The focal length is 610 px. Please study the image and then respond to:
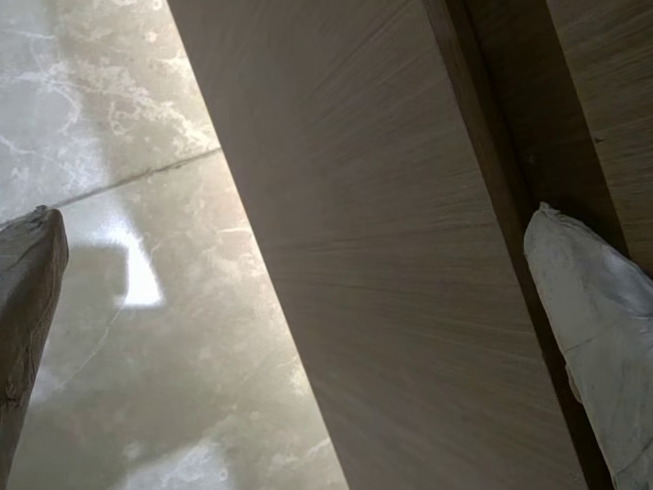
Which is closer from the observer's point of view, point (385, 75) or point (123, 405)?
point (385, 75)

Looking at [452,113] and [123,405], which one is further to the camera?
[123,405]

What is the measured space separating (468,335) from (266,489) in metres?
0.510

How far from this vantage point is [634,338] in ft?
0.281

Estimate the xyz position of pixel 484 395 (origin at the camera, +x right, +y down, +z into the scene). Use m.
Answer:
(0.039, 0.037, 0.156)

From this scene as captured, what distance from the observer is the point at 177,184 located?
587 millimetres

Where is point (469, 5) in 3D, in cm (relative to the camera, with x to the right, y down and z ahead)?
(2.9, -4.9, 13.2)

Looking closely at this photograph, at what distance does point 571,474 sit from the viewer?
0.434 feet

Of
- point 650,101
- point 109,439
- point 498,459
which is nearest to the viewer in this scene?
point 650,101

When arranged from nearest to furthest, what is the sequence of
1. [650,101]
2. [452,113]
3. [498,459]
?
1. [650,101]
2. [452,113]
3. [498,459]

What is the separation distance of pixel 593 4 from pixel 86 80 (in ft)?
1.806

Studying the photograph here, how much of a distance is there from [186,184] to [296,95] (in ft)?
1.326

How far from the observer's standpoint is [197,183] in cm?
59.3

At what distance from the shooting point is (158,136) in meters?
0.583

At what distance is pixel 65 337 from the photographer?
1.802 ft

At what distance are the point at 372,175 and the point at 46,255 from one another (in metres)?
0.095

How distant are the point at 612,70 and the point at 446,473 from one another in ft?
0.463

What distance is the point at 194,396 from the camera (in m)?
0.584

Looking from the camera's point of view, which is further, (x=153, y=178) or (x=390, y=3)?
(x=153, y=178)

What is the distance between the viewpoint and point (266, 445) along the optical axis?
604mm

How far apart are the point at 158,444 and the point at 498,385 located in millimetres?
496

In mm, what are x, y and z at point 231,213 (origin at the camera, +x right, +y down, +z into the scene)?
(-95, -31, 603)

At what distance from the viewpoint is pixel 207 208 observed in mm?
595
